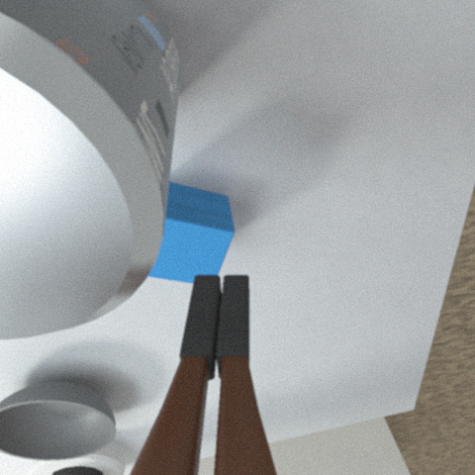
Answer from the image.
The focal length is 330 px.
remaining stroke from the gripper tips to the cube at (x=193, y=235) - 4.7 centimetres
remaining stroke from the gripper tips to the bowl at (x=49, y=423) - 5.5 centimetres
remaining stroke from the gripper tips to the spot at pixel (x=352, y=237) - 10.0 centimetres
